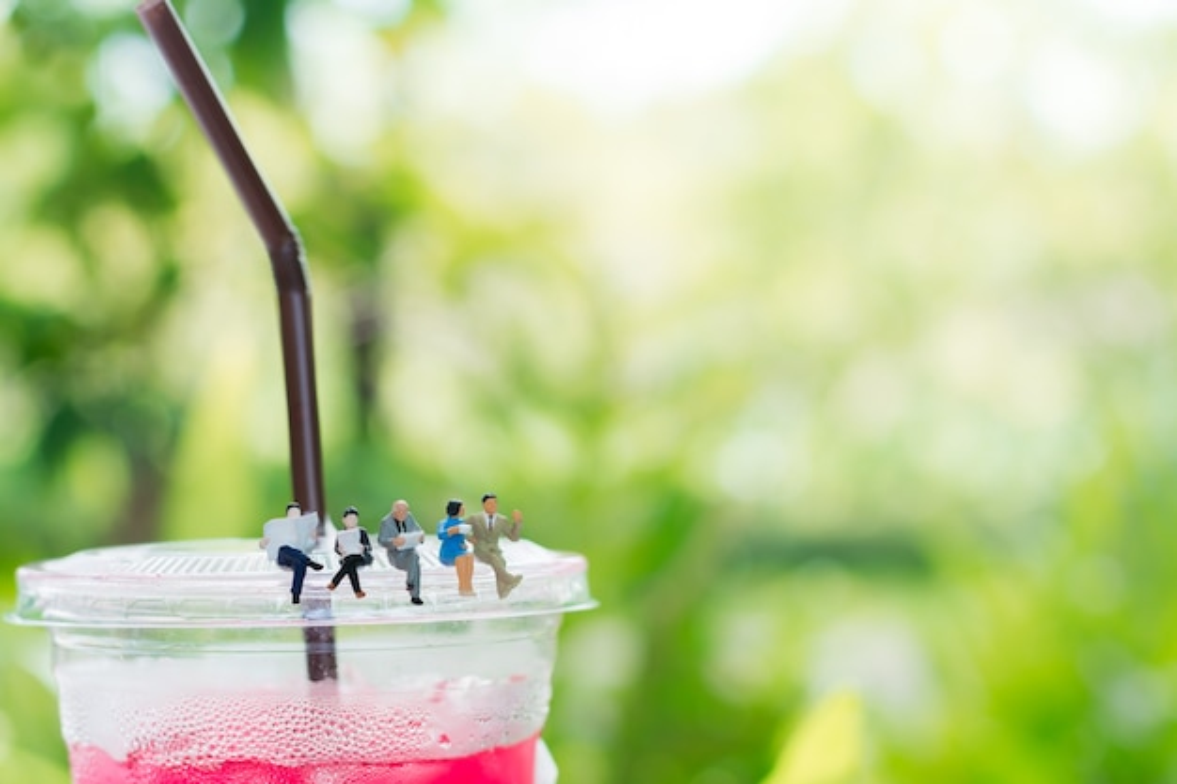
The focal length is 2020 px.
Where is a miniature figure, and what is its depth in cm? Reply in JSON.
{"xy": [403, 546], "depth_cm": 32.7}
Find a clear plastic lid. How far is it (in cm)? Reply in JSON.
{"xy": [269, 587], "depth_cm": 32.4}
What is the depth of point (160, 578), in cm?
32.6
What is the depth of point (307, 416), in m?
0.356
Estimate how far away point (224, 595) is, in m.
0.325
